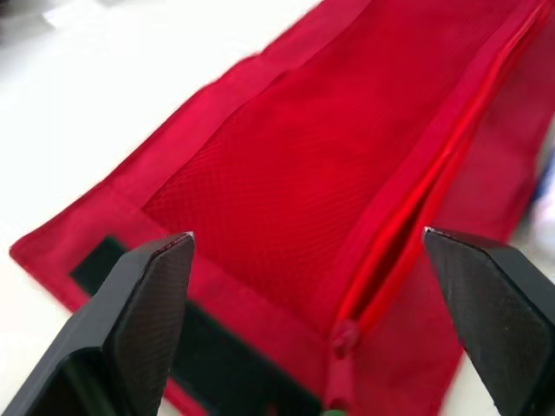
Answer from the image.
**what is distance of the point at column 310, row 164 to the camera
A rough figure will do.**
About 7 in

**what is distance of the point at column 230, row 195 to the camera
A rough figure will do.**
About 7 in

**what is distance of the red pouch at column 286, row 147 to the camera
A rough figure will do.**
About 7 in

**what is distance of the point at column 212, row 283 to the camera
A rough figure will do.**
About 6 in

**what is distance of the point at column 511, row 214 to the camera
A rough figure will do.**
About 6 in

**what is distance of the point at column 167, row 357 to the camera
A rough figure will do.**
About 3 in

